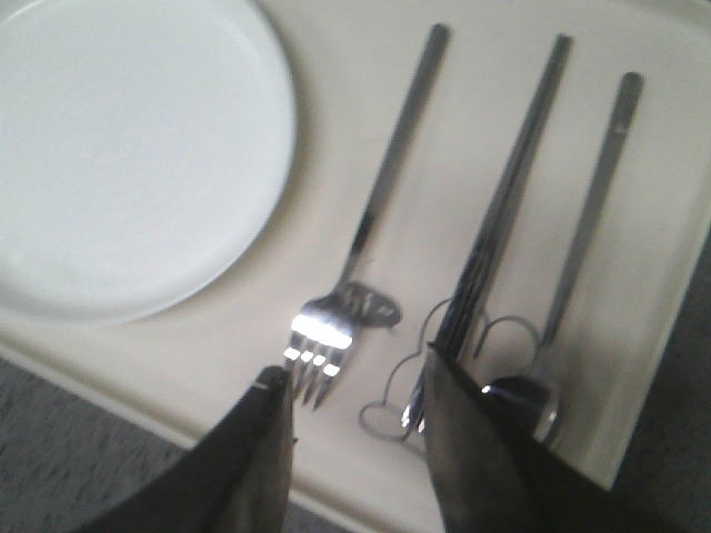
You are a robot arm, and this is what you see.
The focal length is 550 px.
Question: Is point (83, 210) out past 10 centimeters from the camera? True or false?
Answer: True

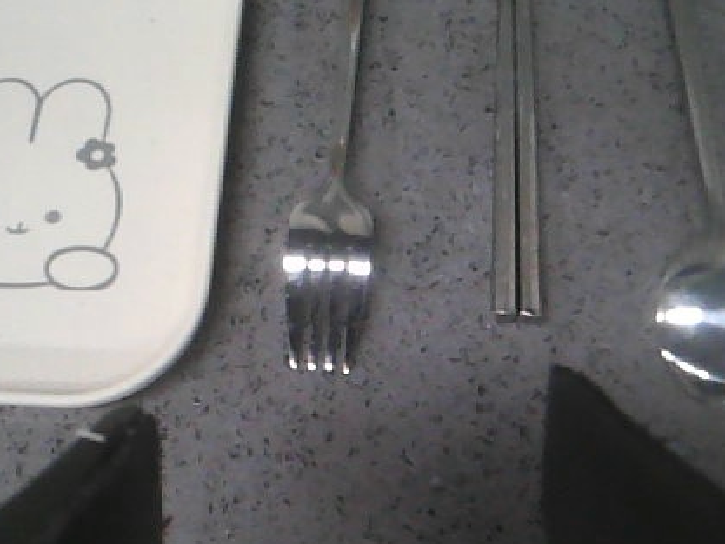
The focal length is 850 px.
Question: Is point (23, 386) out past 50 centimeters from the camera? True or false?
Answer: False

